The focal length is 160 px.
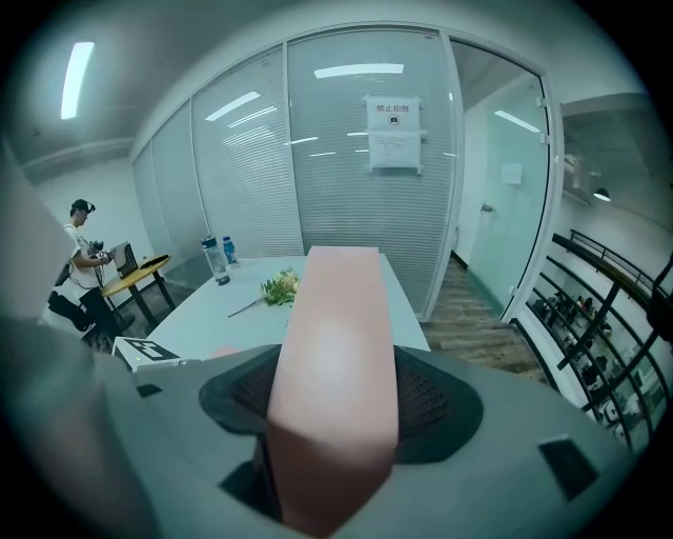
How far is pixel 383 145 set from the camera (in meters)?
0.81

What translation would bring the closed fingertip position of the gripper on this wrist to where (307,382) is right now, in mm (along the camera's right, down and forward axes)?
(-6, 4, -38)

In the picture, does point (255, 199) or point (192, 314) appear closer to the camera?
point (192, 314)

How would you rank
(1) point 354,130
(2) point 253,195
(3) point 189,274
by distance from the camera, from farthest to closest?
(3) point 189,274, (2) point 253,195, (1) point 354,130

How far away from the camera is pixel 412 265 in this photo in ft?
3.82

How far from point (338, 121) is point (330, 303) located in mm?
1191

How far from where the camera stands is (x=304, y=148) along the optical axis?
92.4 cm

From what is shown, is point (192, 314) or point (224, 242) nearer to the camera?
point (192, 314)

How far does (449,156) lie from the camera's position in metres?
0.75

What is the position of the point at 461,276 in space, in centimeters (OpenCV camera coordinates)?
(181.8, 11.5, 193.0)

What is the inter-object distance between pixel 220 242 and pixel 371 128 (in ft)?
5.58

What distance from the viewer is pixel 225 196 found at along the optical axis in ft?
3.94

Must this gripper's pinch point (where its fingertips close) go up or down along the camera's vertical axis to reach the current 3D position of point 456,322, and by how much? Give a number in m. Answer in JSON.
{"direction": "down", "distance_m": 0.471}

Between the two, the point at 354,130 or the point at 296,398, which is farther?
the point at 354,130

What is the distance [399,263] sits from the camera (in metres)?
1.18

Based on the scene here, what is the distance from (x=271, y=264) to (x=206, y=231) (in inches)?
48.38

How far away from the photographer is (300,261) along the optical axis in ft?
2.97

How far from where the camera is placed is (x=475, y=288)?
1649mm

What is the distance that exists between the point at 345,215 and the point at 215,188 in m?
1.26

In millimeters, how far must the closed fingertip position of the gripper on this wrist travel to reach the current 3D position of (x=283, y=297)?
515

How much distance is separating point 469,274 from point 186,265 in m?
4.08

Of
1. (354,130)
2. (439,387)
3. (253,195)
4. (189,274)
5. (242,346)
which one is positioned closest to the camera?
(439,387)

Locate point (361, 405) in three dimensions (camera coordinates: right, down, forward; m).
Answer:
(0.012, 0.064, 0.060)

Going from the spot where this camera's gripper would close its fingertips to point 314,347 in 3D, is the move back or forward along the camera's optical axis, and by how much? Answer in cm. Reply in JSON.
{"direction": "back", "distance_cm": 2.7}

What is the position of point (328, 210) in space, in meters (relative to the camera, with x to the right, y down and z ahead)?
(-0.045, -0.421, 1.104)

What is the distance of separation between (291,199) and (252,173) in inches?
16.04

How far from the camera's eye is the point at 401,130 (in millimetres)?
740
